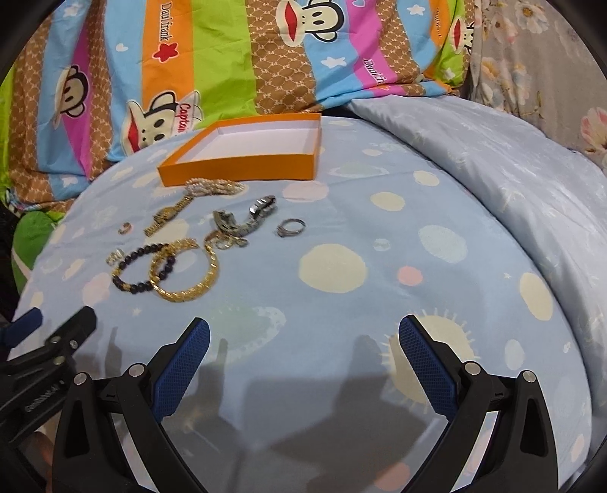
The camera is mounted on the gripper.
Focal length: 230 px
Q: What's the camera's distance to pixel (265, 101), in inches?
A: 17.2 inches
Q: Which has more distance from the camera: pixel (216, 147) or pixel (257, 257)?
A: Pixel (216, 147)
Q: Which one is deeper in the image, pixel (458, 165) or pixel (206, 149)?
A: Pixel (206, 149)
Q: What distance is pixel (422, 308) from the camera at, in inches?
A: 5.6 inches
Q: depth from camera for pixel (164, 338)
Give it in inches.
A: 5.2 inches
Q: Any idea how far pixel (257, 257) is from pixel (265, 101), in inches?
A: 17.1 inches
